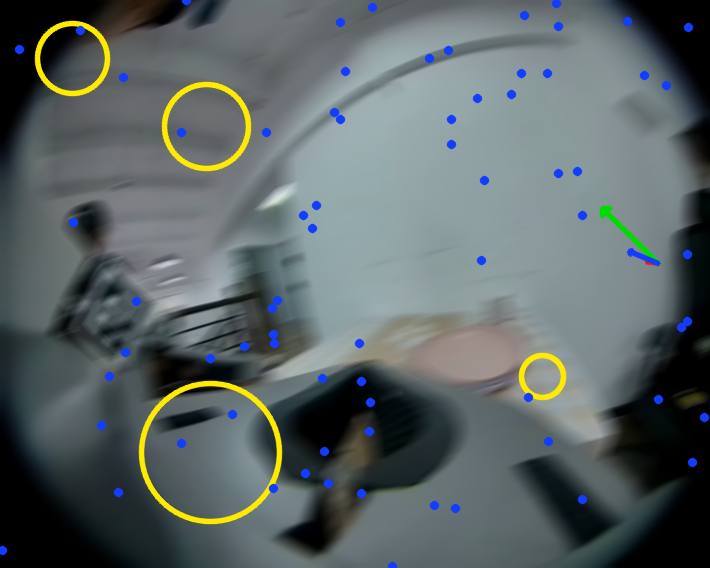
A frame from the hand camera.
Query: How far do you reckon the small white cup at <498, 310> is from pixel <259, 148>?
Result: About 2450 mm.
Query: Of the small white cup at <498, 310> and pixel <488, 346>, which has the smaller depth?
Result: Pretty sure it's pixel <488, 346>.
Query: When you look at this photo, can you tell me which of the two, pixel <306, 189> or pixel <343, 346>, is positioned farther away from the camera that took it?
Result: It would be pixel <306, 189>.
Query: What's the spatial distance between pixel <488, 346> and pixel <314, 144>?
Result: Approximately 1515 mm.
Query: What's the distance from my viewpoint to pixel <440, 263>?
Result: Approximately 701 mm.
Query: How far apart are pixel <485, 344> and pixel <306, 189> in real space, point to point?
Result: Close to 1345 mm.
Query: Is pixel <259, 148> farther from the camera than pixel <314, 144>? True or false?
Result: true
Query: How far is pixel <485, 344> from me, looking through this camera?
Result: Pixel <485, 344> sits about 368 mm away.
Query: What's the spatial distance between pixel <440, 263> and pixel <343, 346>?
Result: That's roughly 542 mm.
